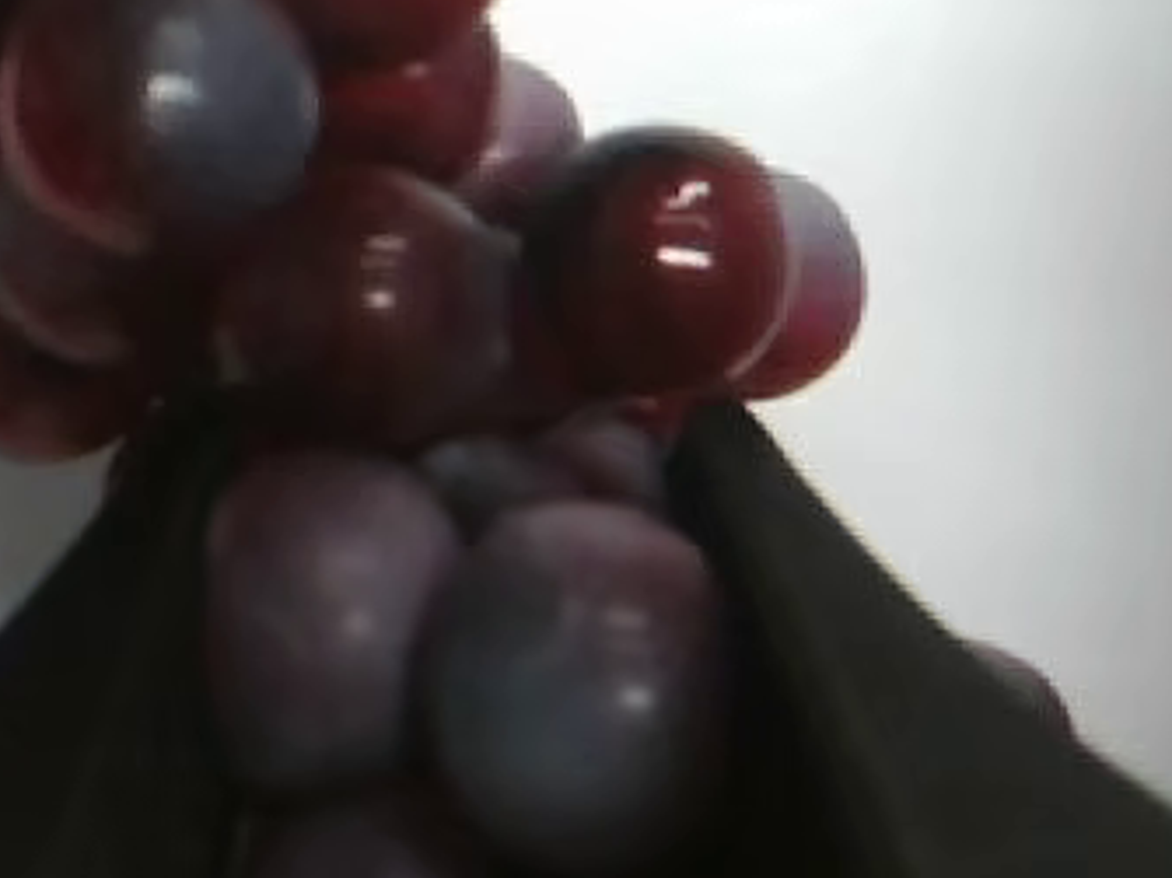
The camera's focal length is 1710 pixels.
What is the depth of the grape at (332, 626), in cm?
9.4
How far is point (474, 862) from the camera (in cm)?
9.4
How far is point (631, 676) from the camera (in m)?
0.088
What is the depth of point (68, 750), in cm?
7.9
